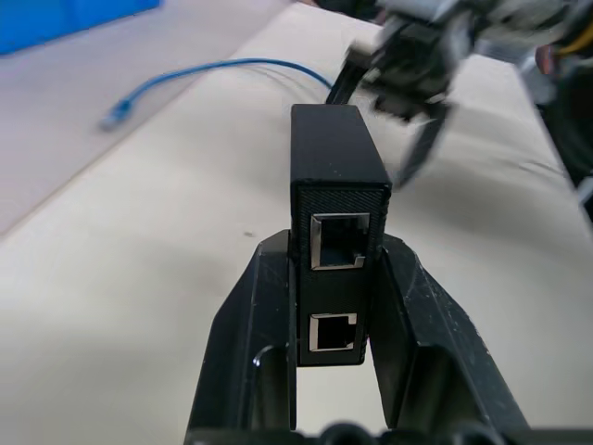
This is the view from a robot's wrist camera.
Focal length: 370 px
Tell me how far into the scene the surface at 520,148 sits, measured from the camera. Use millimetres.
390
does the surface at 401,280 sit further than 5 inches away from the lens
no
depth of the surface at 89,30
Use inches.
15.2
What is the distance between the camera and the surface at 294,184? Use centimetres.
6.9
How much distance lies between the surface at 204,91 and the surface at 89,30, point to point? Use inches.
6.4
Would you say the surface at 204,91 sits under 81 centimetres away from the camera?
yes
